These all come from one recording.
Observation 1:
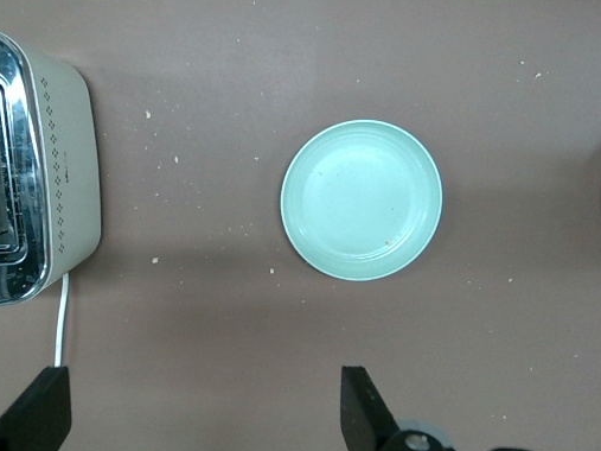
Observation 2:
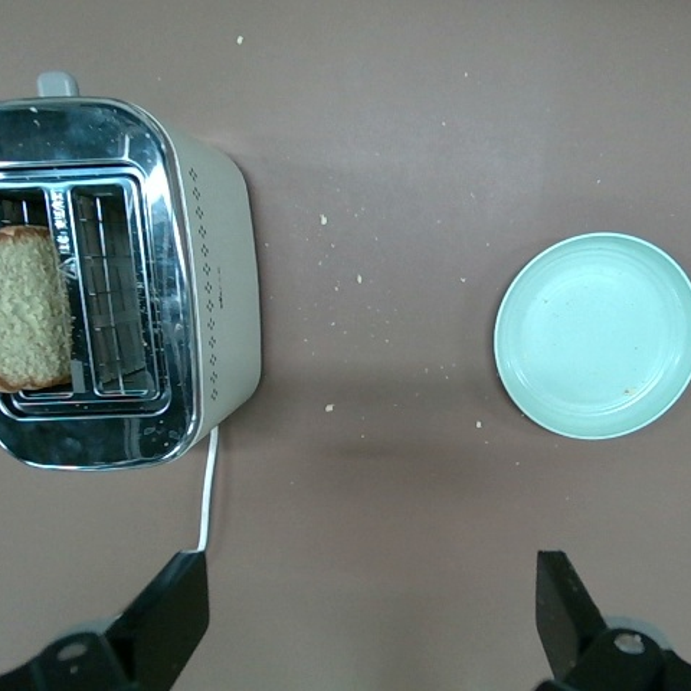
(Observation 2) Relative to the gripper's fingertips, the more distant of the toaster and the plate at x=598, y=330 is the plate.
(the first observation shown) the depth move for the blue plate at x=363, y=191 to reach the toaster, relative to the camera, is closer
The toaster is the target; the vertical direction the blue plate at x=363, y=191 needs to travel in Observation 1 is up.
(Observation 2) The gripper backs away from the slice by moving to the right.
